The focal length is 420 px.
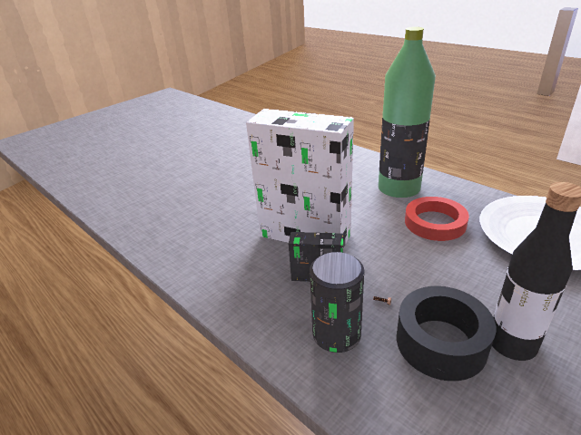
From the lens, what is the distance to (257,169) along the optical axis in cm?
69.3

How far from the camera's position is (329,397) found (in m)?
0.502

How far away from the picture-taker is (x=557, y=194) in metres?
0.417

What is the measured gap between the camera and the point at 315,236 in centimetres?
63.8

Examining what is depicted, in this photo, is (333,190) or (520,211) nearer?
(333,190)

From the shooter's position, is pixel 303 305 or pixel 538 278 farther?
pixel 303 305

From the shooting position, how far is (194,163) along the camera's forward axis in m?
1.043

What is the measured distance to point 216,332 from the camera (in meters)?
0.595

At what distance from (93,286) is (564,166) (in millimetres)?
2573

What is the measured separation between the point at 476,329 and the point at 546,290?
105 millimetres

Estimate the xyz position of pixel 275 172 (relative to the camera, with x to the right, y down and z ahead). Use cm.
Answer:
(-2.4, -7.2, 68.1)

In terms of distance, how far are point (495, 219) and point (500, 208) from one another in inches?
1.45

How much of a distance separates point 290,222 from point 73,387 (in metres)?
1.148

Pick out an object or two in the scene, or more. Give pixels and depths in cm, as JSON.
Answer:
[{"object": "can", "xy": [337, 301], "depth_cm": 49.7}, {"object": "box", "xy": [301, 172], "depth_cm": 65.9}]

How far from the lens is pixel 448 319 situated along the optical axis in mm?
580

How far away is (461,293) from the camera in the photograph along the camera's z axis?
0.563 meters

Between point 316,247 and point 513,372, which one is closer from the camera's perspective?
point 513,372

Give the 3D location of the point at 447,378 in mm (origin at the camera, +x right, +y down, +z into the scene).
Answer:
(189, 194, 508)
